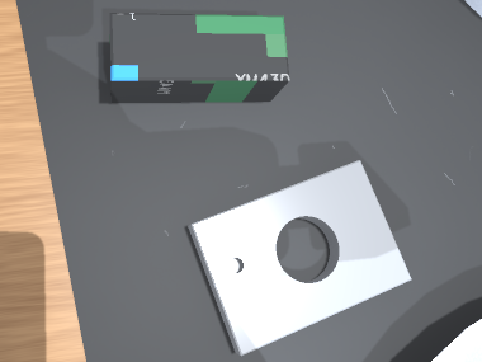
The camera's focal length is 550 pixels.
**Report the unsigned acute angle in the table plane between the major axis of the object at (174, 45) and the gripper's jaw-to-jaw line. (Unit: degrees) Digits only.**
3

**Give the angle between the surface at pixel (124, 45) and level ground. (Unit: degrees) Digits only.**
0

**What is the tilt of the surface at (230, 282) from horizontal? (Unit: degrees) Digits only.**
0

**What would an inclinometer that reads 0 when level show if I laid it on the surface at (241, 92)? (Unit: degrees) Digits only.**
90

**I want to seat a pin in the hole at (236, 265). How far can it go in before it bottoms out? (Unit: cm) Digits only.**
0.5

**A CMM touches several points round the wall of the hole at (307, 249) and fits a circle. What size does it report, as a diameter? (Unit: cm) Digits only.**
2.1

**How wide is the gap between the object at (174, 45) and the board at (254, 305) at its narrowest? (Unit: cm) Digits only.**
3.1

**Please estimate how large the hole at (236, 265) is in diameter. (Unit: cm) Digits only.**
0.5

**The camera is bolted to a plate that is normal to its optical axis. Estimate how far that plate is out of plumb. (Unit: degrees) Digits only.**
74

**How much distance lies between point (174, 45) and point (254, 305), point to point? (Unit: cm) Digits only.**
8.4

